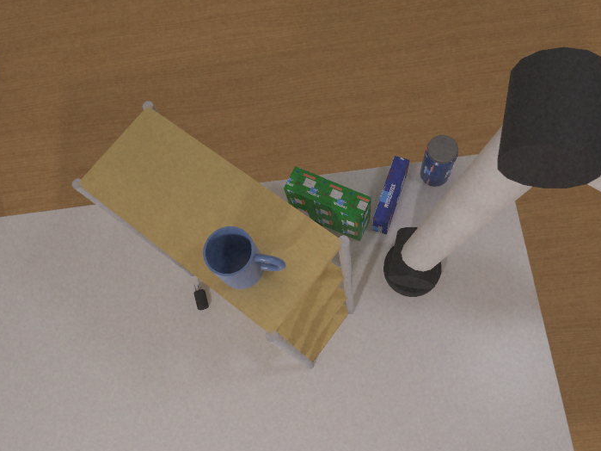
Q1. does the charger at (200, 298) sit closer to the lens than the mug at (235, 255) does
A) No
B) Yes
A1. A)

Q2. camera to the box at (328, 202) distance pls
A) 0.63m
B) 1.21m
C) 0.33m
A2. B)

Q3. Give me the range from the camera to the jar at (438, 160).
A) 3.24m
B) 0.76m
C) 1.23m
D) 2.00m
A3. C)

